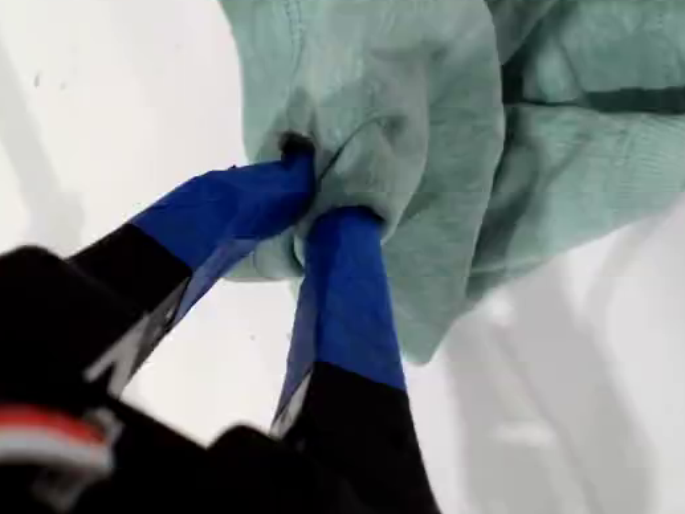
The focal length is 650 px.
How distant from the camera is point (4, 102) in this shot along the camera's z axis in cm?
42.3

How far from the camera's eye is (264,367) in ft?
1.149

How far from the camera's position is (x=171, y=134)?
0.368 m

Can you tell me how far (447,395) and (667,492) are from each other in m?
0.094

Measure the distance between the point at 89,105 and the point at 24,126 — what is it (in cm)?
6.0

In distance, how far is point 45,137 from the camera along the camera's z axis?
1.349 feet

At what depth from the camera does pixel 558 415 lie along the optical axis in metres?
0.285

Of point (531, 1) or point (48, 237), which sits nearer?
point (531, 1)

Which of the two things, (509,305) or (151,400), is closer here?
(509,305)

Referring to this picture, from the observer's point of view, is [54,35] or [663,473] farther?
[54,35]

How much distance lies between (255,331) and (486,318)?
12.6 centimetres

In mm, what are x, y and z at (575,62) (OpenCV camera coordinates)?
(83, -69, 233)

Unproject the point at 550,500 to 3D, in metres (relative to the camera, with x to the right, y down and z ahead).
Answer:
(0.091, 0.106, 0.295)

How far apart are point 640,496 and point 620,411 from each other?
0.037m

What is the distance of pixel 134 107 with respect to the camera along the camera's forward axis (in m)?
0.376

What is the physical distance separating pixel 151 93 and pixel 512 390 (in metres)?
0.251

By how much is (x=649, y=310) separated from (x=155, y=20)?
288 millimetres

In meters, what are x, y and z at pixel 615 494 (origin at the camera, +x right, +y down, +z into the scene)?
(0.114, 0.099, 0.282)

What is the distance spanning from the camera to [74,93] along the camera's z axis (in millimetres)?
394

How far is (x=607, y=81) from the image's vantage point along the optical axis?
0.758ft

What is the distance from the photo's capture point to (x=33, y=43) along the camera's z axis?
402 millimetres
